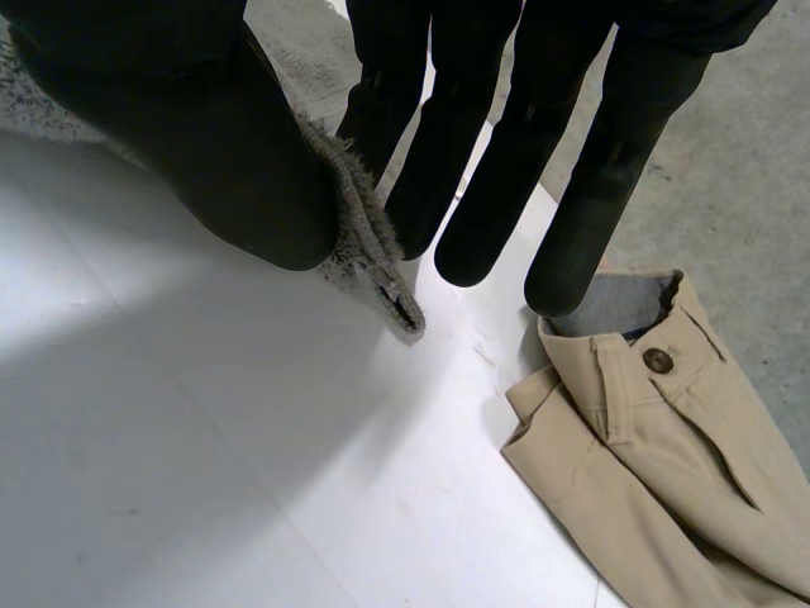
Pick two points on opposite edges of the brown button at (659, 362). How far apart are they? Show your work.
True size ≈ 1.7 cm
Edge pixels: (647, 350), (668, 371)
Apparent size = √((668 − 647)² + (371 − 350)²) = 30 px
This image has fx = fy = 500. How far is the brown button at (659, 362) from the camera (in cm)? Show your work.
Depth = focal length × true size ÷ apparent size = 500 × 1.7 ÷ 30 = 28.3 cm
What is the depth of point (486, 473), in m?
0.22
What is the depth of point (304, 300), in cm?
18.6
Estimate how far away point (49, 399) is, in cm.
12.5
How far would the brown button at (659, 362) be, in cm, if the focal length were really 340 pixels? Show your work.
Depth = focal length × true size ÷ apparent size = 340 × 1.7 ÷ 30 = 19.3 cm
